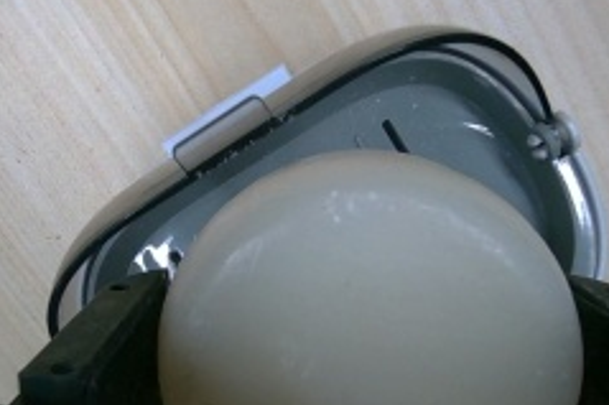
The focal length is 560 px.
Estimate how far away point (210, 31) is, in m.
0.16
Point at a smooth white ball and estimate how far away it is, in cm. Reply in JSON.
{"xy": [373, 332], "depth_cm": 7.7}
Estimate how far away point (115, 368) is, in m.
0.07
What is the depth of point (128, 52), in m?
0.16
